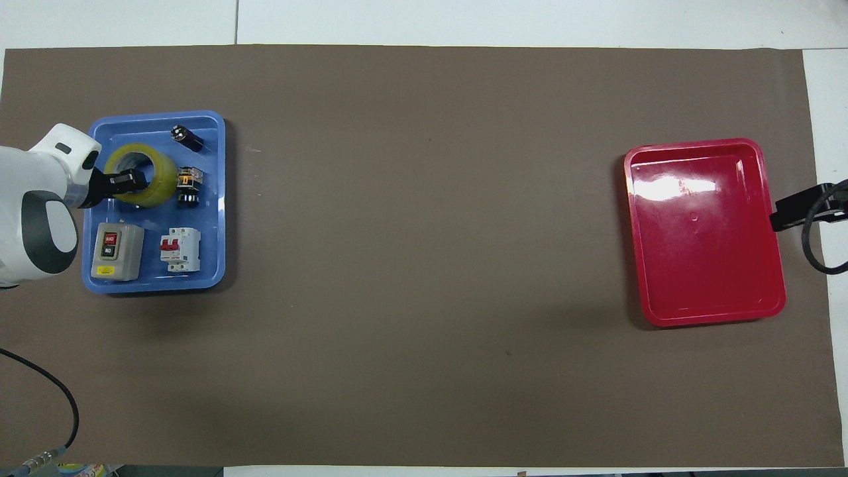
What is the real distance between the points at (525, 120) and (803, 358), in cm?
67.5
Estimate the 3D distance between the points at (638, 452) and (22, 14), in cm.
146.7
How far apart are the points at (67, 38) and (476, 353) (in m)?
1.03
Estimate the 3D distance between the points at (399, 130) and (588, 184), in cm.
37.8
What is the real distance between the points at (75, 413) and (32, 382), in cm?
9.7
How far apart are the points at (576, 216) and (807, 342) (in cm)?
48.1
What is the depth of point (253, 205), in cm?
86.4
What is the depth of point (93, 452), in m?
0.81
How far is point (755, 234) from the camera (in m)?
0.85
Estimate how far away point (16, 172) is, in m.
0.56
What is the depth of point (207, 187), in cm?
85.8
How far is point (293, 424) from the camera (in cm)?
81.9
